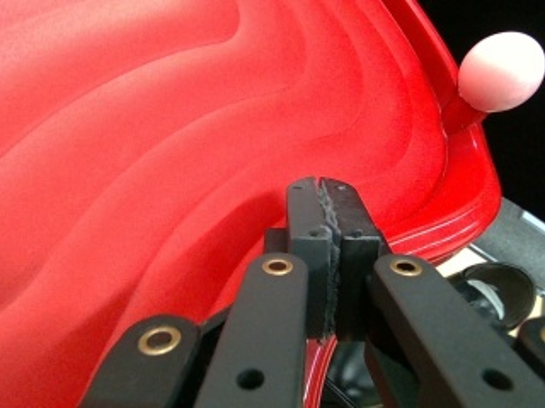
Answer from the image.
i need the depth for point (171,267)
Around 9.1cm
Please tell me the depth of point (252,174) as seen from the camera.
Around 11.1cm
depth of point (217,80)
Around 11.0cm
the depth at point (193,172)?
Around 10.1cm
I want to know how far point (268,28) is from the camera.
Around 12.6cm
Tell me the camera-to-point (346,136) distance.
Around 13.6cm
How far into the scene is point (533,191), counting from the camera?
Around 124.0cm
